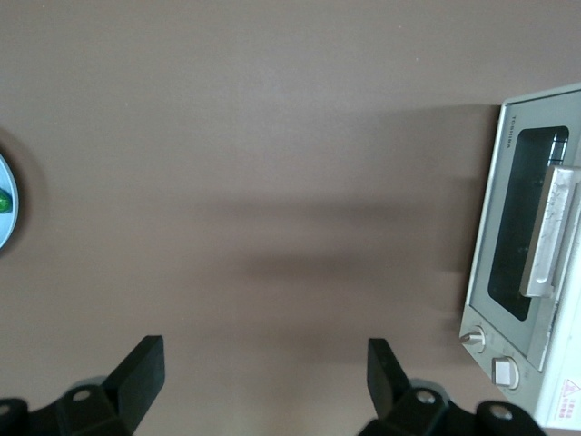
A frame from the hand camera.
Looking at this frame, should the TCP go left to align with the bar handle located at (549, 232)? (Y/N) N.
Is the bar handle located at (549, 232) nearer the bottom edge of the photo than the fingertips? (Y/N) N.
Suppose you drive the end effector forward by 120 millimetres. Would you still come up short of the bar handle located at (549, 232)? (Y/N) Y.
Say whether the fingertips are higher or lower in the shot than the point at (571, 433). Higher.
